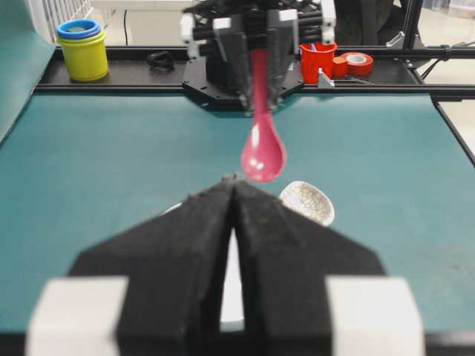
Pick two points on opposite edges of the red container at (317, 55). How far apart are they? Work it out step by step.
Real size ≈ 5.0 cm
Edges: (301, 63), (332, 62)
Apparent size = sqrt((332 - 301)^2 + (63 - 62)^2) = 31 px
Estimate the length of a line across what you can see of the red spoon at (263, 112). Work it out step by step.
Real size ≈ 9.3 cm
Edges: (263, 49), (263, 182)
Apparent size = 182 - 49 = 133 px
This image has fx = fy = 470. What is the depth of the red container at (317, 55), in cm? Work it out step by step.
Depth = focal length * real size / apparent size = 470 * 5.0 / 31 = 75.8 cm
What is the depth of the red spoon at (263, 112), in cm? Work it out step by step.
Depth = focal length * real size / apparent size = 470 * 9.3 / 133 = 32.9 cm
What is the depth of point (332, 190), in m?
0.579
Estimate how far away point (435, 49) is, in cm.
90.7
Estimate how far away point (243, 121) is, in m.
0.713
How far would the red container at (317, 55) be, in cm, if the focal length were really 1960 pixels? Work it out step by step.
Depth = focal length * real size / apparent size = 1960 * 5.0 / 31 = 316.1 cm
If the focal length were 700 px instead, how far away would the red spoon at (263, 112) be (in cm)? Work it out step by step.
Depth = focal length * real size / apparent size = 700 * 9.3 / 133 = 48.9 cm
